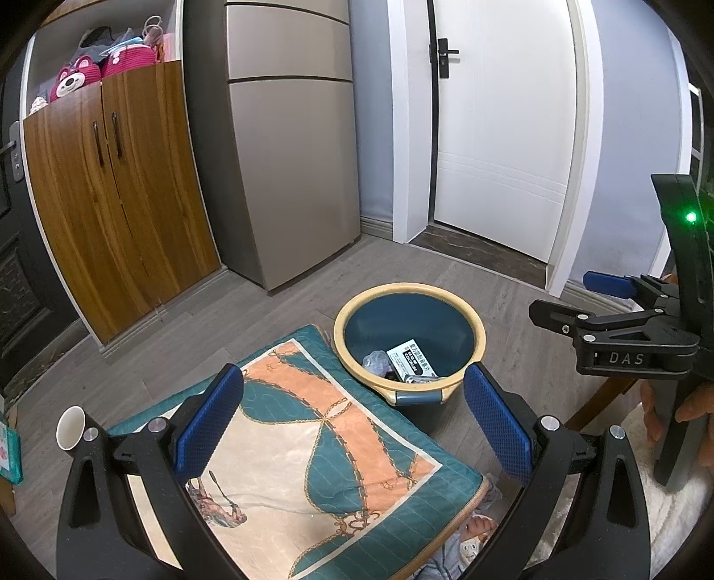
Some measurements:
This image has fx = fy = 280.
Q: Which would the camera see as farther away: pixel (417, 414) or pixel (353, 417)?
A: pixel (417, 414)
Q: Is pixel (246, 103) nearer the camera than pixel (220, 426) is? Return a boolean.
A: false
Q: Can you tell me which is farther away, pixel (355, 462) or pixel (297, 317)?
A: pixel (297, 317)
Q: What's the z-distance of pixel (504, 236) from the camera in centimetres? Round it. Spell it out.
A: one hundred twenty-four centimetres
